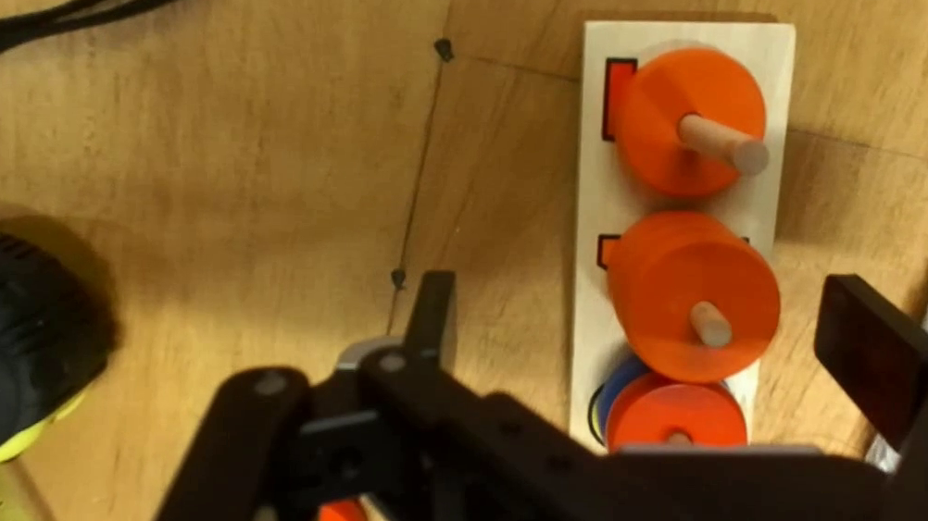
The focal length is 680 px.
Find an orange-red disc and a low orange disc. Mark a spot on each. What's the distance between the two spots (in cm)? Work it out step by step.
Orange-red disc: at (671, 409), depth ≈ 17.4 cm
Low orange disc: at (692, 83), depth ≈ 16.7 cm
Offset in the image plane ≈ 8.2 cm
Depth offset = 17.4 - 16.7 = 0.7 cm
Total distance = √(offset in the image plane² + depth offset²) = √(8.2² + 0.7²) = 8.2 cm
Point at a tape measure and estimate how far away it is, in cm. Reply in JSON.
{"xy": [13, 321], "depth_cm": 17.0}
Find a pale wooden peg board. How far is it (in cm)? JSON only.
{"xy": [758, 43], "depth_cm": 17.6}
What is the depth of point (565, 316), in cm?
20.3
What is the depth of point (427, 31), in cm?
18.4
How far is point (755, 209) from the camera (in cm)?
19.0
